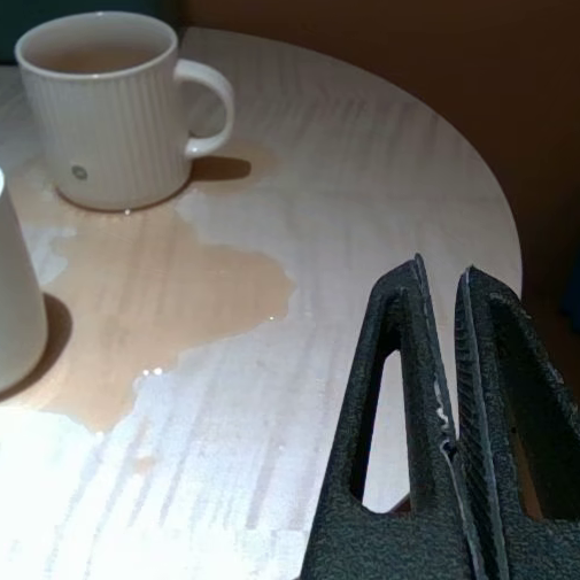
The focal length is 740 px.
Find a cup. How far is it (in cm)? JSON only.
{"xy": [108, 113], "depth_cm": 42.4}
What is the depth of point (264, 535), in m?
0.306
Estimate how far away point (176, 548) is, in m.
0.303
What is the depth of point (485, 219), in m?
0.467
